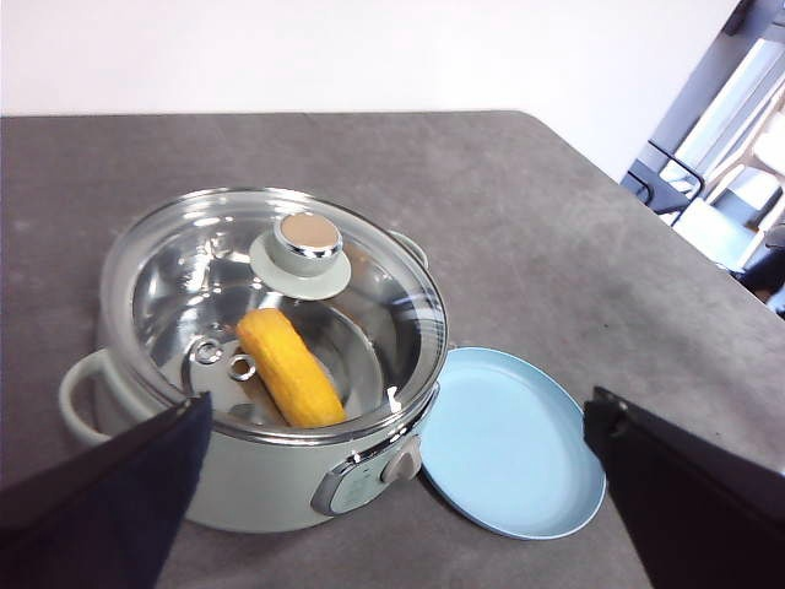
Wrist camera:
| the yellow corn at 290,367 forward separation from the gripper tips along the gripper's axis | 10.0 inches. |
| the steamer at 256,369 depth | 17.2 inches. |
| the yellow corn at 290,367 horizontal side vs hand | Left. |
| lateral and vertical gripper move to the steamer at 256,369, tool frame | Left 4.5 inches / down 5.4 inches. |
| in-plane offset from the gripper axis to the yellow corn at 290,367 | Left 3.3 inches / down 4.9 inches. |
